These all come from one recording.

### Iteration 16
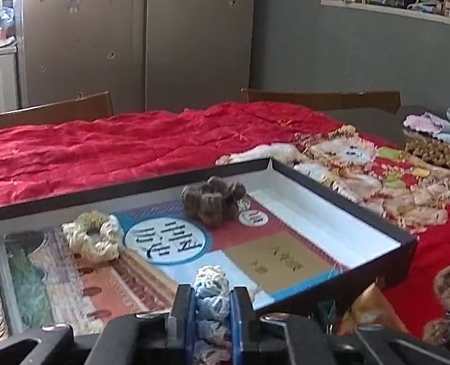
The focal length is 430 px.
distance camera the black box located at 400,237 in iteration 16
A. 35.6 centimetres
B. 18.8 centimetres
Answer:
A. 35.6 centimetres

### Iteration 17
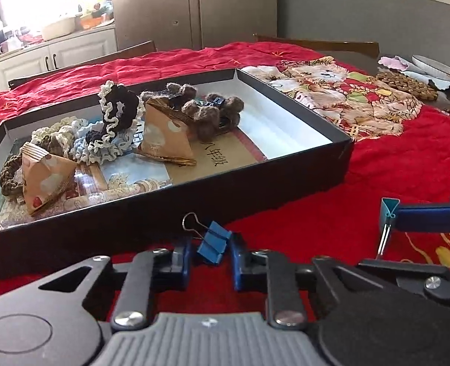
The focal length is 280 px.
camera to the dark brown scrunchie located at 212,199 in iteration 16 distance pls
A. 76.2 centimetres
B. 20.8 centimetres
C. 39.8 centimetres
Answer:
C. 39.8 centimetres
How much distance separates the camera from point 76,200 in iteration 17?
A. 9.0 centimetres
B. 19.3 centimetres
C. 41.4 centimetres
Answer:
B. 19.3 centimetres
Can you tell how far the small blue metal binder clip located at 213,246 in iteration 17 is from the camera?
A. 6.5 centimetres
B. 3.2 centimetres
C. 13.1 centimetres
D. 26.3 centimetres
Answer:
C. 13.1 centimetres
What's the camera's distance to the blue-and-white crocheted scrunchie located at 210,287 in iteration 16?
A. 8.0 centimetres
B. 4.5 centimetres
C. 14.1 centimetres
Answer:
C. 14.1 centimetres
